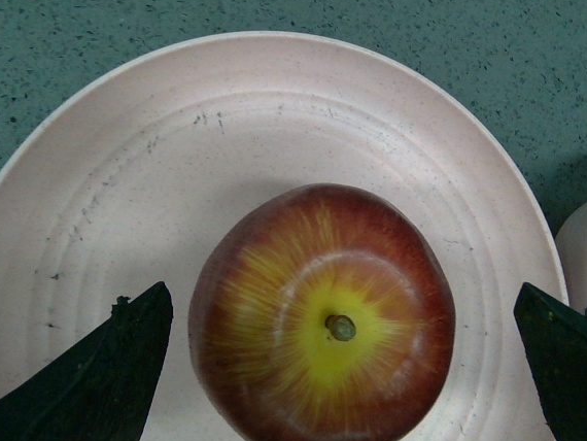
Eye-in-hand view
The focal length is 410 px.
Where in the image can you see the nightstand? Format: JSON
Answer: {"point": null}
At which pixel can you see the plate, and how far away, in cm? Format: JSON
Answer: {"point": [280, 123], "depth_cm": 17.9}
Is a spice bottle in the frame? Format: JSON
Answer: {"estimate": false}
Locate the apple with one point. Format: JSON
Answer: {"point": [322, 376]}
